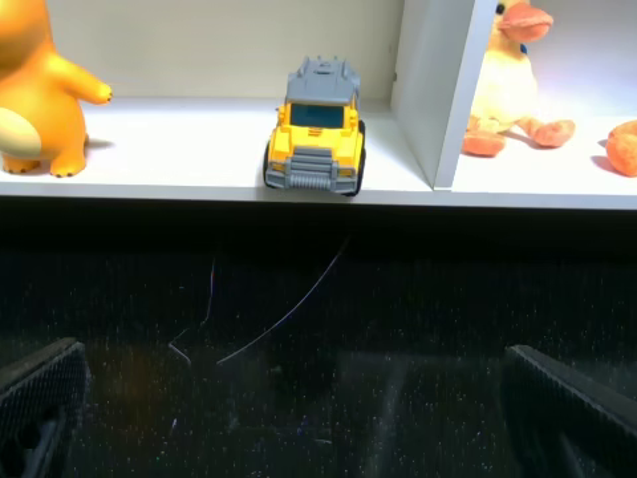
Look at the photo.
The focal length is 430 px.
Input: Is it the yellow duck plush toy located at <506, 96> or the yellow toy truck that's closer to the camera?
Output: the yellow toy truck
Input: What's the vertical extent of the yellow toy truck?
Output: about 7.1 cm
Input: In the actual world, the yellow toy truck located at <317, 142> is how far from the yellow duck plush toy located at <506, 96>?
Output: about 20.8 cm
